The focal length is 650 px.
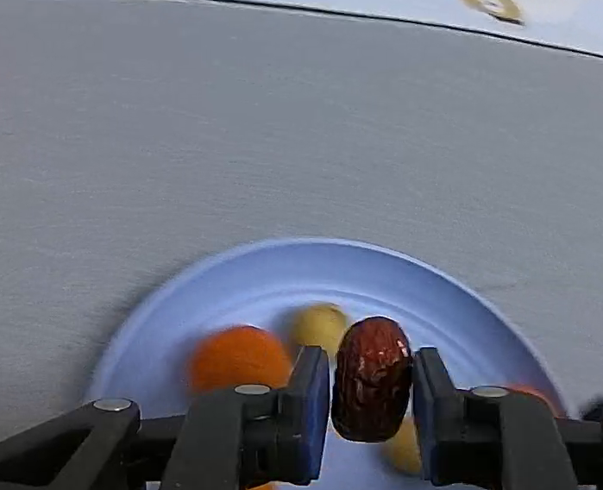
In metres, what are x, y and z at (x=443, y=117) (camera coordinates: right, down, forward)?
(0.086, -0.077, 0.379)

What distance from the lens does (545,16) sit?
1.628 ft

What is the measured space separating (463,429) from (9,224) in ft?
0.710

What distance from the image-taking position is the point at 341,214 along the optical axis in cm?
31.3

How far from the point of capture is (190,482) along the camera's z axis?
0.079 meters

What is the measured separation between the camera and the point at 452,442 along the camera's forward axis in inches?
3.94

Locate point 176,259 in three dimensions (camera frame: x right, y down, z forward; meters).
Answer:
(-0.053, 0.006, 0.271)

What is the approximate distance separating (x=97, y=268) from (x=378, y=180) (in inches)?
6.03

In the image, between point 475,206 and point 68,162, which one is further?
point 475,206

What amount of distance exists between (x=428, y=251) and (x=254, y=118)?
0.370 feet

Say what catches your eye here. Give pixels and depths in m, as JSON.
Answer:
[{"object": "light blue plate", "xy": [462, 311], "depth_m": 0.276}, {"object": "dark red date", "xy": [372, 376], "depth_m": 0.140}]

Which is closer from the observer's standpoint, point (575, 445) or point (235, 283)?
point (575, 445)

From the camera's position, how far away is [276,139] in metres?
0.327

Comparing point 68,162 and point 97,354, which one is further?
point 68,162

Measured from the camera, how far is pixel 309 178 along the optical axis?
1.048 ft

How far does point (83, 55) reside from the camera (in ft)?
1.042

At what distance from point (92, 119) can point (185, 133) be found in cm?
4.7

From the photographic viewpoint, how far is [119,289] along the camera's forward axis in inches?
10.00
